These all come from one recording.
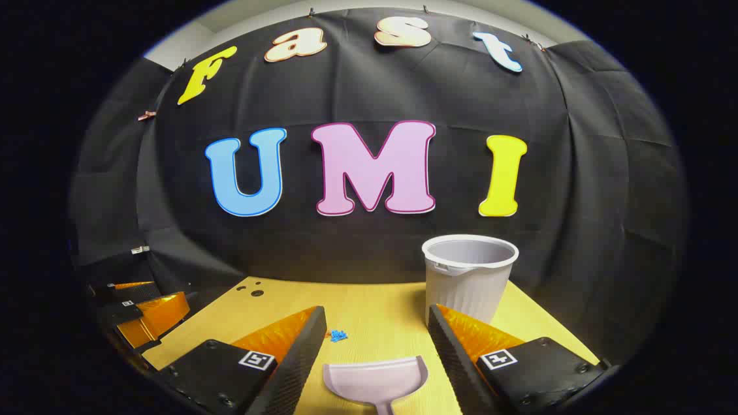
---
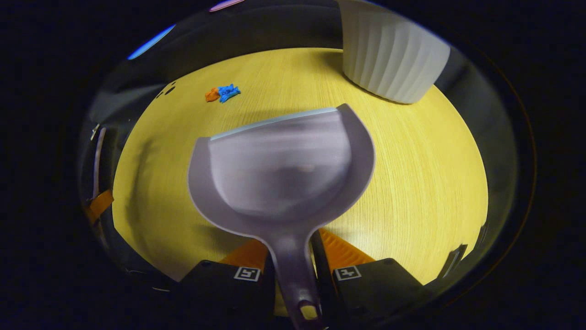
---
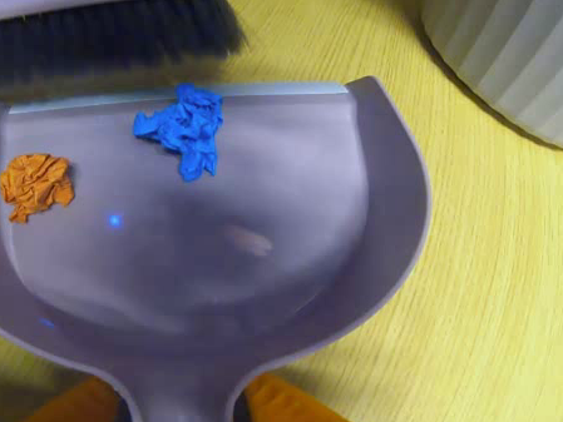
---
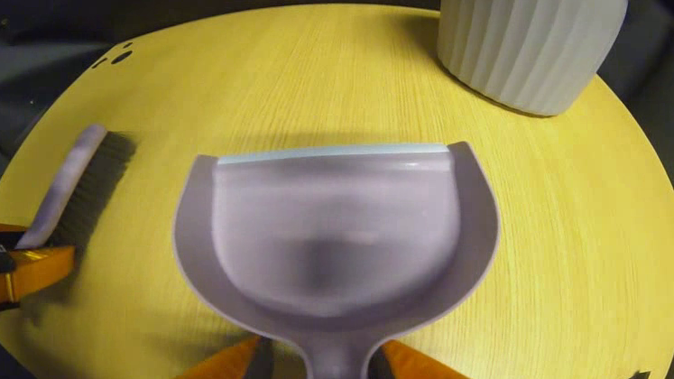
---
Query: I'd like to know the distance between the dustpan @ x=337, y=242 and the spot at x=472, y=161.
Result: Approximately 103 millimetres
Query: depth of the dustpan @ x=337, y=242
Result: Approximately 171 millimetres
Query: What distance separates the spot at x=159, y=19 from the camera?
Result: Approximately 412 millimetres
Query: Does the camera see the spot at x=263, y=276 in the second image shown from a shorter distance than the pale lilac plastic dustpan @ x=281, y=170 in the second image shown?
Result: Yes
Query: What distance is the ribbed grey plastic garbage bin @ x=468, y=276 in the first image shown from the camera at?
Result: Approximately 356 millimetres
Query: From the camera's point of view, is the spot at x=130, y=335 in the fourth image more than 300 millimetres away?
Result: No
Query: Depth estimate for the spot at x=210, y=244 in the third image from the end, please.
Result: Approximately 144 millimetres
